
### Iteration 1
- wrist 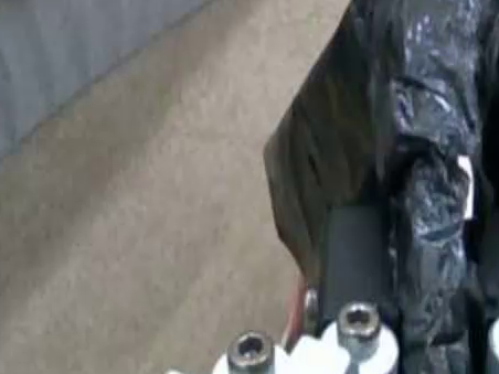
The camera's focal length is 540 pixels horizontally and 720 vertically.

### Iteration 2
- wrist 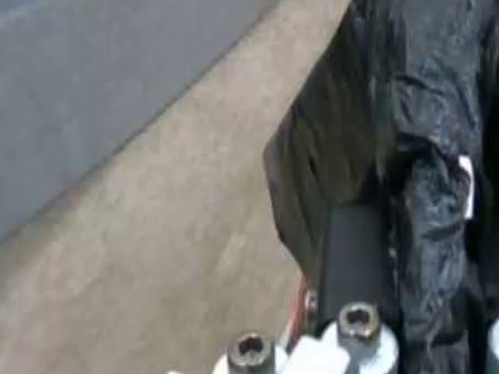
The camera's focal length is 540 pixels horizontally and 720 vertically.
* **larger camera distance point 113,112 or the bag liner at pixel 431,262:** Point 113,112
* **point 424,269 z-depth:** 0.094 m
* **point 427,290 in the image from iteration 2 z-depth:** 0.092 m
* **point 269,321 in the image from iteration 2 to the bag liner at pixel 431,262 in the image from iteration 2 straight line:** 0.424 m
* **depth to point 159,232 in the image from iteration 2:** 0.550 m
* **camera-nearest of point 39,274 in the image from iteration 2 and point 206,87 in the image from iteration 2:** Point 39,274 in the image from iteration 2
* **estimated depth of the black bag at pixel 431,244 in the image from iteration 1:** 0.092 m
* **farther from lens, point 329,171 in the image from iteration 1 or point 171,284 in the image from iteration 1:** Point 171,284 in the image from iteration 1
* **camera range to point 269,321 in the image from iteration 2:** 0.509 m
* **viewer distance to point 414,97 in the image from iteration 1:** 0.101 m
